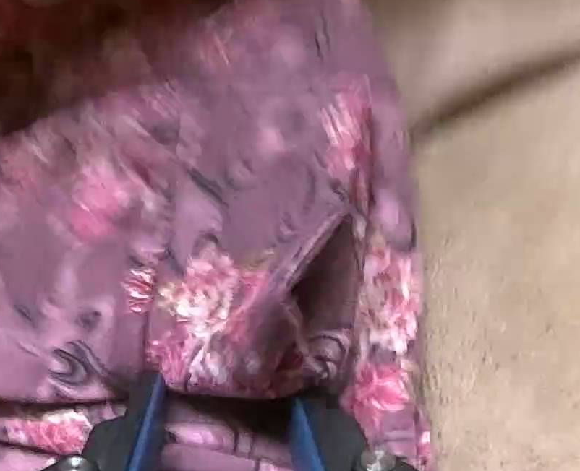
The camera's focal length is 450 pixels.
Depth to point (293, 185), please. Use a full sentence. Point (293, 185) lies at roughly 11 cm from the camera.
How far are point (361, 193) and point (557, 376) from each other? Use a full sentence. Between point (361, 193) and point (557, 376), the distance is 7 cm.
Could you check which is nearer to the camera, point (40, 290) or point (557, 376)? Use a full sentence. Of point (40, 290) and point (557, 376), the lower depth value goes to point (557, 376).
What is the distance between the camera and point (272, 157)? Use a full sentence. Seen from the camera, point (272, 157) lies at a depth of 12 cm.
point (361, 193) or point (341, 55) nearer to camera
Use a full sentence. Between point (361, 193) and point (341, 55), the one more in the foreground is point (361, 193).
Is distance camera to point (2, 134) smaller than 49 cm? Yes
